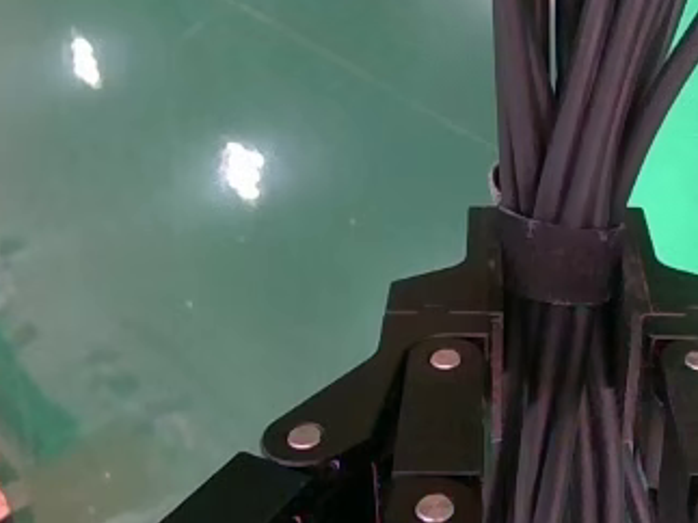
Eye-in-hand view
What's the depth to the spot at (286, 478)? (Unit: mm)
104 mm.

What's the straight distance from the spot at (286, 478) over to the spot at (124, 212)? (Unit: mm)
840 mm.

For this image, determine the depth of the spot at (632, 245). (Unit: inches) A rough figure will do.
6 in.

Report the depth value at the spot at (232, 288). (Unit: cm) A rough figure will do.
82 cm.

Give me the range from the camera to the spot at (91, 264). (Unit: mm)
1027 mm.

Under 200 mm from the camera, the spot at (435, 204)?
No.

